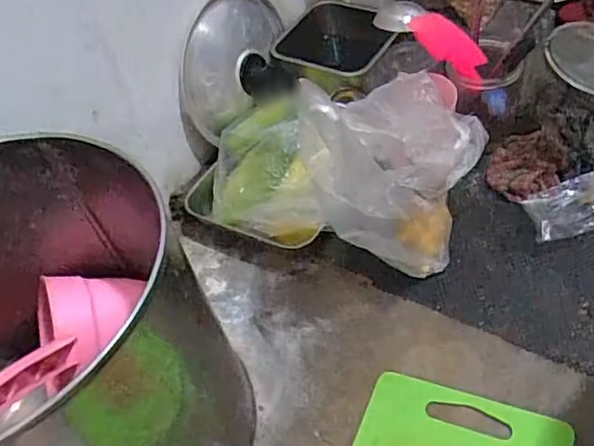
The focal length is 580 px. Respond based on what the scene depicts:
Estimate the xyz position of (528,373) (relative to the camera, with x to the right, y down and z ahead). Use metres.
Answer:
(0.240, 0.156, 0.571)

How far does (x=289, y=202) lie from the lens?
68.7 centimetres

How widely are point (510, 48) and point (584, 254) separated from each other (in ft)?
0.95

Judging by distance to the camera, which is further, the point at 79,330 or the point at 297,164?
the point at 297,164

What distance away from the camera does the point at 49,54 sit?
0.60 metres

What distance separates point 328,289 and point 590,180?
0.35 metres

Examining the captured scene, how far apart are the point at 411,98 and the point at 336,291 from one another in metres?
0.25

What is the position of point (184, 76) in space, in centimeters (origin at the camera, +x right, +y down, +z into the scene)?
(-13.3, -17.8, 74.5)

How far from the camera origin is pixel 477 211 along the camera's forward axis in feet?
2.27

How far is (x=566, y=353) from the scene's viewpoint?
57.8 centimetres

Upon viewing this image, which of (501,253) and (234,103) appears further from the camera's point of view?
(234,103)

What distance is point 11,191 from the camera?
0.54 m

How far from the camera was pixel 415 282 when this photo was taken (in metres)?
0.66

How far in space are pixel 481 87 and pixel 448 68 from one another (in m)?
0.05

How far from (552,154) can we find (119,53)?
52.3 cm

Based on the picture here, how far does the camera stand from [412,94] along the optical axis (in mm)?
571

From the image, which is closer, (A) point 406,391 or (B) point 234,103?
(A) point 406,391

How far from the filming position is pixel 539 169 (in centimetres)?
70.9

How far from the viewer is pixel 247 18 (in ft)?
2.61

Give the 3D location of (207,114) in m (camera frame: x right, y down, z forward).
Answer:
(-0.111, -0.139, 0.777)

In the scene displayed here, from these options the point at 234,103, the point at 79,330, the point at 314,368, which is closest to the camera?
the point at 79,330

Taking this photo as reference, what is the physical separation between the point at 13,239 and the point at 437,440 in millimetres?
432

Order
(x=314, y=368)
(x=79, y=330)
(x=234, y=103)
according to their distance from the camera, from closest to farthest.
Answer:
1. (x=79, y=330)
2. (x=314, y=368)
3. (x=234, y=103)
